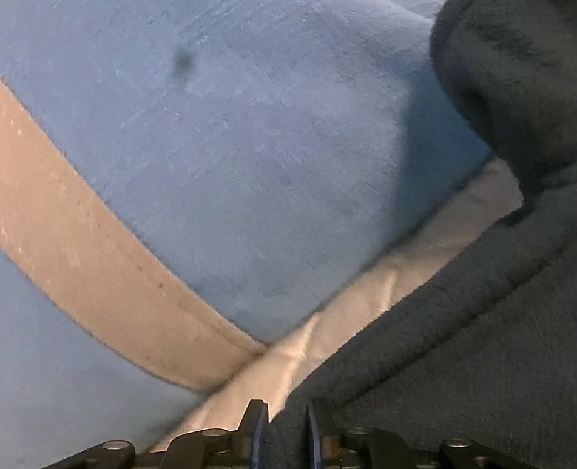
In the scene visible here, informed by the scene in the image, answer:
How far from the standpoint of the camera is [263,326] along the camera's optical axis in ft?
0.725

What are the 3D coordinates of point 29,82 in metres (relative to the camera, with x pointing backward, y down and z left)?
(-0.157, -0.067, 0.105)

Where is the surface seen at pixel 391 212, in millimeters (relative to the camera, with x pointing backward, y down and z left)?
(-210, -11, -48)

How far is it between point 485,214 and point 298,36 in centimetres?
11.8

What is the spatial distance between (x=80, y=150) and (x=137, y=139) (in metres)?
0.024

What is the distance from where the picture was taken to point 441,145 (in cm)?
19.9

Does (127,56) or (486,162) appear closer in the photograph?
(127,56)

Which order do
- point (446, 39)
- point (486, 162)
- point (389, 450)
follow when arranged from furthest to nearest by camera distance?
point (486, 162) → point (446, 39) → point (389, 450)

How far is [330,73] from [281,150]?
3.8 centimetres

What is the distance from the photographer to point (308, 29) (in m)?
0.169

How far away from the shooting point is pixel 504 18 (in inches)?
5.29

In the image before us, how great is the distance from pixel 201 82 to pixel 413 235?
126 millimetres

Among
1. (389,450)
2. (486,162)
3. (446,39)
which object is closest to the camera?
(389,450)

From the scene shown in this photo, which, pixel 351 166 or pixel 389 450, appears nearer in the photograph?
pixel 389 450

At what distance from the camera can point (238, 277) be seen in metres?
0.201

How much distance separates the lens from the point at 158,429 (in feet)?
0.748

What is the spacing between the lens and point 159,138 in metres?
0.170

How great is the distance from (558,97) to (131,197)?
6.46 inches

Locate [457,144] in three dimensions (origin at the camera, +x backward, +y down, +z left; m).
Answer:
(-0.201, -0.045, -0.079)

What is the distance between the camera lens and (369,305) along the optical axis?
0.691 feet

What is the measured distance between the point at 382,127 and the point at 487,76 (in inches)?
2.18

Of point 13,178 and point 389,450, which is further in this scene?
point 13,178

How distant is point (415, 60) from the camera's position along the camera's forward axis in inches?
7.03
